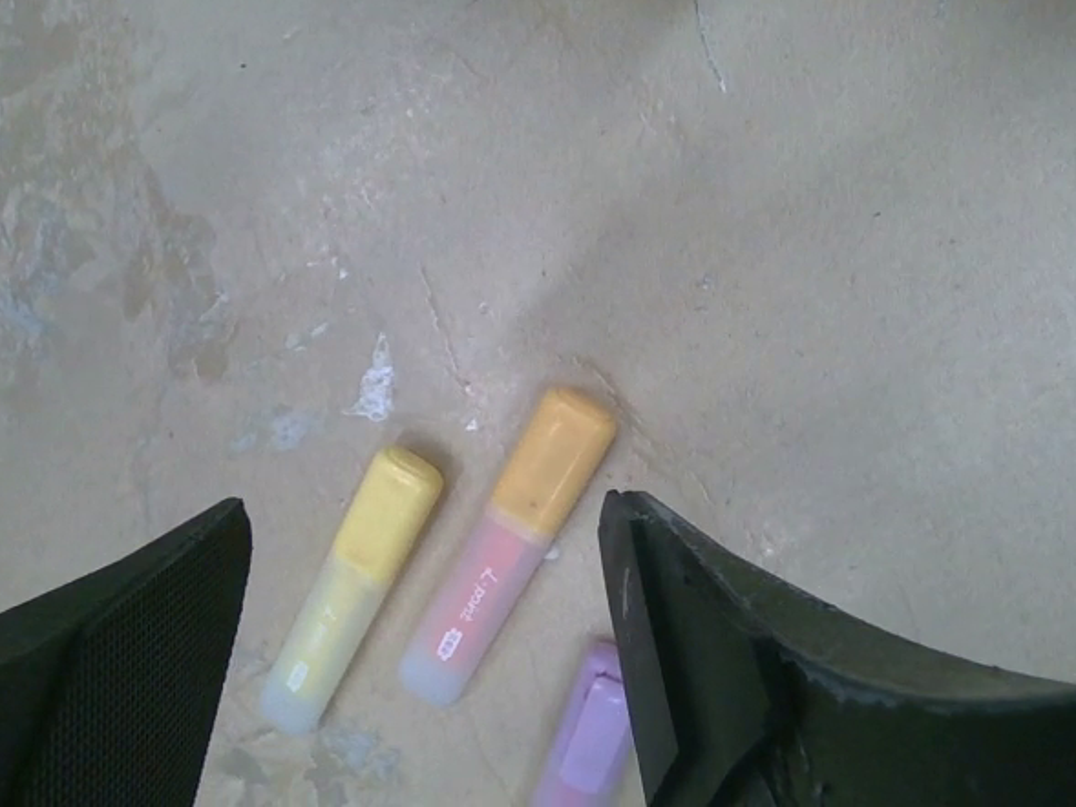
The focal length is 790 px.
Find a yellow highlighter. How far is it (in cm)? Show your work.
Pixel: (400, 486)
Edges: (319, 577), (379, 607)
Apparent span = sqrt((379 - 319)^2 + (607 - 577)^2) = 67 px
Real span: about 2.2 cm
Distance = focal length * real span / apparent span = 790 * 2.2 / 67 = 25.9 cm
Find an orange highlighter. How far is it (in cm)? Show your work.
Pixel: (572, 428)
Edges: (475, 531), (536, 565)
Apparent span = sqrt((536 - 475)^2 + (565 - 531)^2) = 70 px
Real span: about 2.1 cm
Distance = focal length * real span / apparent span = 790 * 2.1 / 70 = 23.7 cm
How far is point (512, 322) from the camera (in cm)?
24.4
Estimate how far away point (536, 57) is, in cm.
22.8
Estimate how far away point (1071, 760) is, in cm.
4.1
